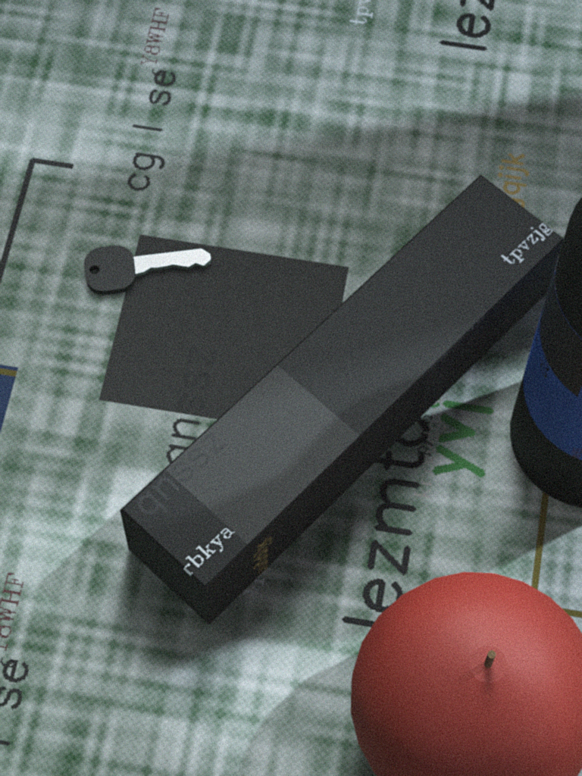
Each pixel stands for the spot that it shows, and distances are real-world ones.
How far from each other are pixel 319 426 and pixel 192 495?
5.1 cm

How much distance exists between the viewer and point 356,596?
24.26 inches

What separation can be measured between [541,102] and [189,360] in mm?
186

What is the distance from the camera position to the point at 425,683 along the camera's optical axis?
0.529 meters

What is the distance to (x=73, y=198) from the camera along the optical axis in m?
0.688

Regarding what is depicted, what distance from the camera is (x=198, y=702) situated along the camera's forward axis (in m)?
0.599

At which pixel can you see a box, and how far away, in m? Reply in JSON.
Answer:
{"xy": [340, 398], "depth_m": 0.606}

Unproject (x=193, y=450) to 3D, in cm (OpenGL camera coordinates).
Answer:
(-3.4, -2.2, -59.7)

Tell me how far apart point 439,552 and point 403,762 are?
10.8 centimetres

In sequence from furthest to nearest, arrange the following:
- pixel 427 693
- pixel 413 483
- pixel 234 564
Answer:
pixel 413 483
pixel 234 564
pixel 427 693

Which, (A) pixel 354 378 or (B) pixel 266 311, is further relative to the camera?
(B) pixel 266 311

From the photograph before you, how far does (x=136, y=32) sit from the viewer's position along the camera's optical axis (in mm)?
724

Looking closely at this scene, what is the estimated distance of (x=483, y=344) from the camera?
64.6 cm

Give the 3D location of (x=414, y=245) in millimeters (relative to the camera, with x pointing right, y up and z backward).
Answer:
(46, 52, -634)

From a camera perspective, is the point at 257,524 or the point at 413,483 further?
the point at 413,483

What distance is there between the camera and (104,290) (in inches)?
26.21

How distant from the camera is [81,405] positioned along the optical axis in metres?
0.648

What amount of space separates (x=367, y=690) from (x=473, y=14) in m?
0.319
